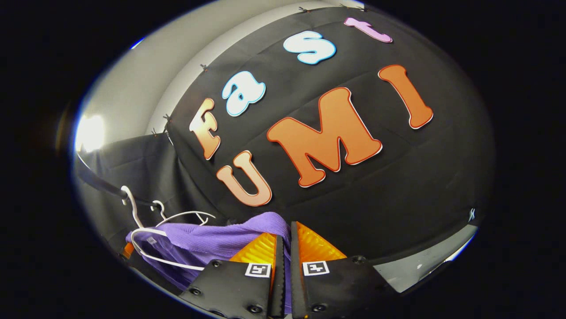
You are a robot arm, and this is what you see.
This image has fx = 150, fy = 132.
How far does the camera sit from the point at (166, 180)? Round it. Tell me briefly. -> Close to 73 cm.
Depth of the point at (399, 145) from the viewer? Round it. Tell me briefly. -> Approximately 43 cm.
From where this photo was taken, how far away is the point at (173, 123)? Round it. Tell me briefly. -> The camera is 88 cm from the point at (173, 123).
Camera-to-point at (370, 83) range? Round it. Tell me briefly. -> Around 41 cm.
